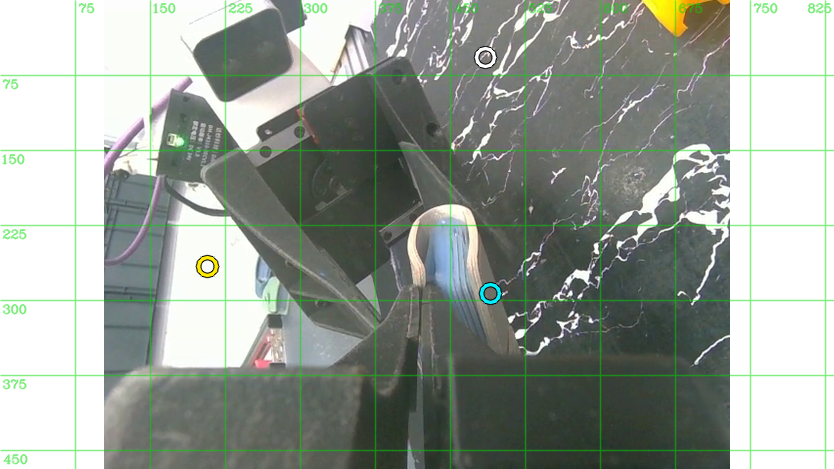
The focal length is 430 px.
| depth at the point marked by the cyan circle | 14 cm |
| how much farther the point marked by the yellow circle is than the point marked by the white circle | 206 cm |
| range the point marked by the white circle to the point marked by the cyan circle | 34 cm |
